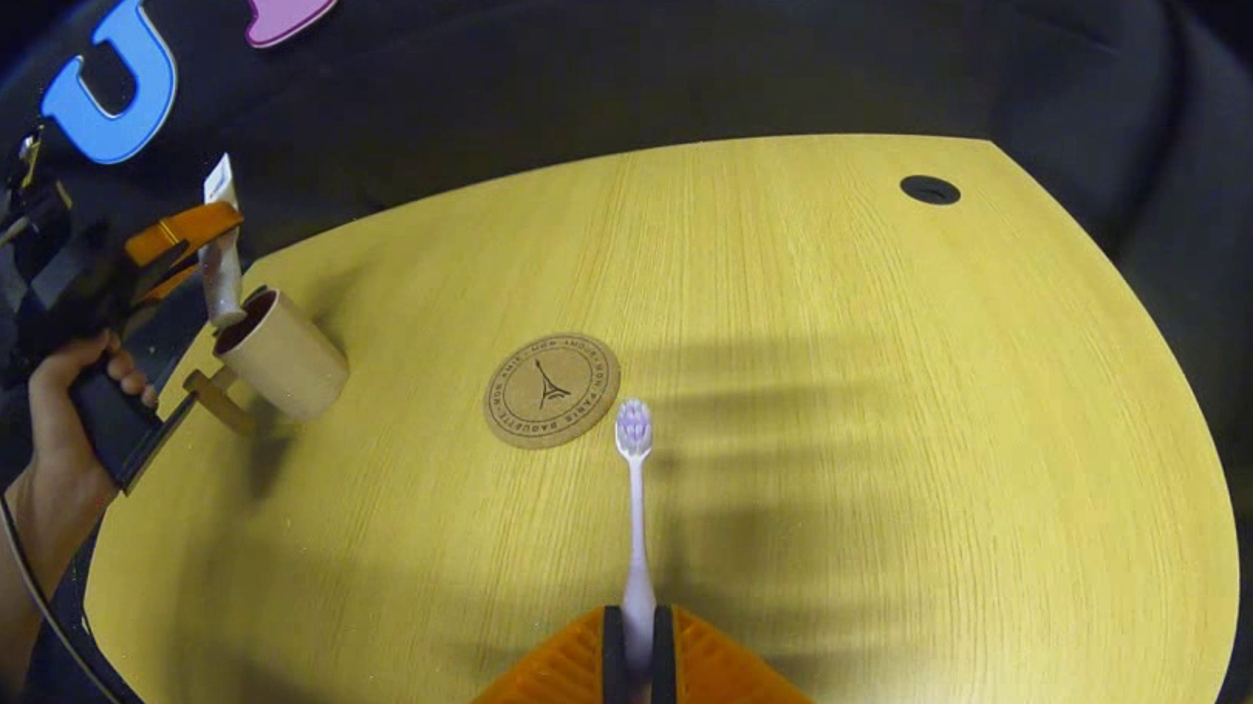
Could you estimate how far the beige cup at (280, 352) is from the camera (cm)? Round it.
31cm.
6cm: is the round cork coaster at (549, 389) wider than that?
Yep.
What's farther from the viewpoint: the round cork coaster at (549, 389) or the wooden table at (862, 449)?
The round cork coaster.
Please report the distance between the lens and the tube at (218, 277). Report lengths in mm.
269mm.
